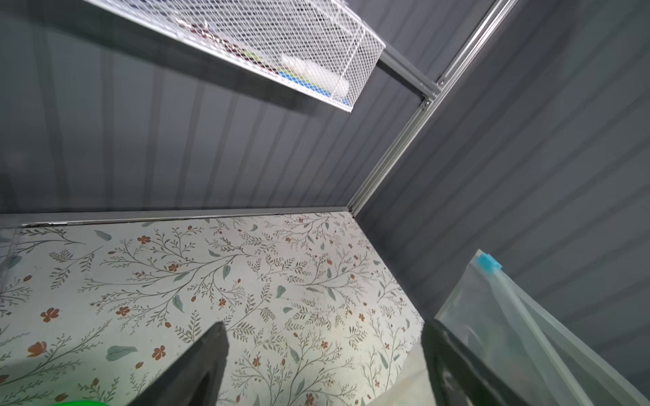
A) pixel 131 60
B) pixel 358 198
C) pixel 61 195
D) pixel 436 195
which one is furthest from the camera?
pixel 358 198

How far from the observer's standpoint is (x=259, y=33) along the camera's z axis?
0.958ft

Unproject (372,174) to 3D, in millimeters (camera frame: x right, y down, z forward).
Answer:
(173, -97, 831)

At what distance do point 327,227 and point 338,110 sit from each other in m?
0.33

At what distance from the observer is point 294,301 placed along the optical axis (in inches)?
19.26

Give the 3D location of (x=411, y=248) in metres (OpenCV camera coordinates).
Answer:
(0.282, 0.140, 0.748)

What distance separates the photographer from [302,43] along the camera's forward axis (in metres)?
0.32

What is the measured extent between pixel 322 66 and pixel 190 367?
354mm

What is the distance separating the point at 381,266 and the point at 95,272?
661mm

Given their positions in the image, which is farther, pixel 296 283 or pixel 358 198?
pixel 358 198

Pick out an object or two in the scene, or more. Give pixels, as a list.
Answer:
- bag (510,334)
- zipper (520,316)

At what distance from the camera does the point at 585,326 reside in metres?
0.47

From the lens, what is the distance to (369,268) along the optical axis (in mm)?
689

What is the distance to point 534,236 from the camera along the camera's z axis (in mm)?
525

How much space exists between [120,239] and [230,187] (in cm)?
22.4

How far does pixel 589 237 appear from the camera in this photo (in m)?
0.46

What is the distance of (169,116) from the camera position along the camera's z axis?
386 millimetres

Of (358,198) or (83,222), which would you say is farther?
(358,198)
